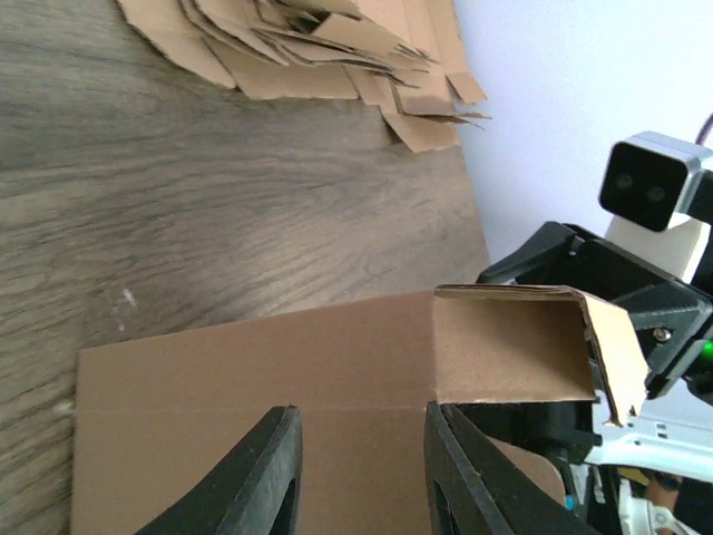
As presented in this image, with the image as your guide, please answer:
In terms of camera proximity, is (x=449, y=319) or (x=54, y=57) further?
(x=54, y=57)

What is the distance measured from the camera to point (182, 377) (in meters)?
0.17

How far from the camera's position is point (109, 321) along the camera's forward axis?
239 mm

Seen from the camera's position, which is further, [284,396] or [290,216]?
[290,216]

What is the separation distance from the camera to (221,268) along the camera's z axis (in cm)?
30.5

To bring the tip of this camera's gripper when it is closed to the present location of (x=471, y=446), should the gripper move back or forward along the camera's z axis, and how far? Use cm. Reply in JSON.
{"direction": "back", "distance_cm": 2.5}

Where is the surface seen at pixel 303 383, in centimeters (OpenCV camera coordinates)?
(-1.8, 3.5, 13.5)

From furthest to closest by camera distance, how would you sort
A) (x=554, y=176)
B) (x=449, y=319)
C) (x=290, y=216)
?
(x=554, y=176) > (x=290, y=216) > (x=449, y=319)

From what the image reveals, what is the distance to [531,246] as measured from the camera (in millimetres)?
251

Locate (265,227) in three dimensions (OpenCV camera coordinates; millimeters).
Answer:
(-75, -34, 346)

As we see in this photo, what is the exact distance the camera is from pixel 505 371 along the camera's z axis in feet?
0.40

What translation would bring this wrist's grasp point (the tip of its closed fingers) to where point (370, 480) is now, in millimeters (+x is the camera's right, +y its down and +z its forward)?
(2, 22, 22)

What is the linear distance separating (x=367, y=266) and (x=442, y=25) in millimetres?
472

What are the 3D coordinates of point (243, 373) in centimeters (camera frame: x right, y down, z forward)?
(-4.1, 3.5, 15.0)

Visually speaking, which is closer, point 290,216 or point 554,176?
point 290,216

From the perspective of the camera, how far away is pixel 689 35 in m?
0.59

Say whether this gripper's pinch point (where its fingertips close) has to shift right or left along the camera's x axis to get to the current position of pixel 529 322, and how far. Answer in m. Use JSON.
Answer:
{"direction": "right", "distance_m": 0.050}

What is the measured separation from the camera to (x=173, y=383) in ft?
0.56

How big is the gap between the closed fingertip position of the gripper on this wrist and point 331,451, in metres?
0.04

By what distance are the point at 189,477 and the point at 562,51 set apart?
756mm

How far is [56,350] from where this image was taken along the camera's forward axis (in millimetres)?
216

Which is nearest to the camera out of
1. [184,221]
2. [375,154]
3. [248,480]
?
[248,480]

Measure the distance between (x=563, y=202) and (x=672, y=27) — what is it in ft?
0.89

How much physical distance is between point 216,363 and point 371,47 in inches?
15.38

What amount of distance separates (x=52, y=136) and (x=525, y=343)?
25.4cm

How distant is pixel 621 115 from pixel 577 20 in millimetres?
156

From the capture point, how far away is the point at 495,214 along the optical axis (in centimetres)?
78.4
